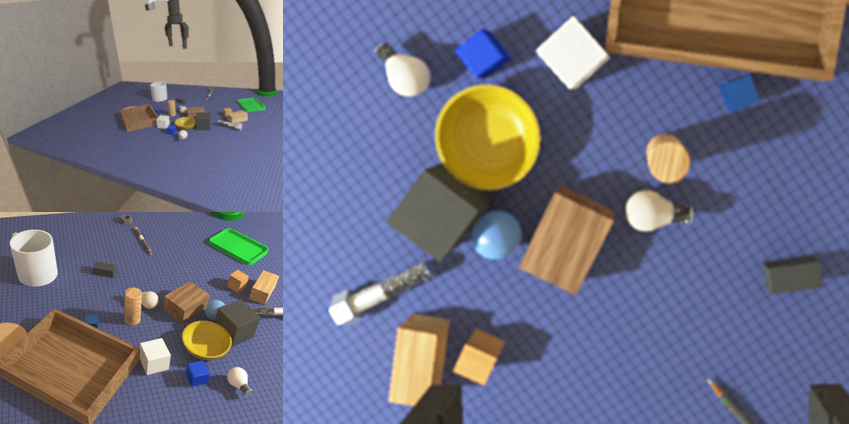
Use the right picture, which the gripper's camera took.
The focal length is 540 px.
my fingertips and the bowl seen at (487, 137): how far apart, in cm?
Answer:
approx. 32.5 cm
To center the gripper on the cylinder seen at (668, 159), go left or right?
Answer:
right
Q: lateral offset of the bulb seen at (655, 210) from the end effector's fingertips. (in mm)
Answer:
right: 19 mm
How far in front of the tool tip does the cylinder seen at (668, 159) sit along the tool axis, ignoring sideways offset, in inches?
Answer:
approx. 9.1 in
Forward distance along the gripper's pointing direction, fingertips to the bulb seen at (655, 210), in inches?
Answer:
approx. 10.5 in
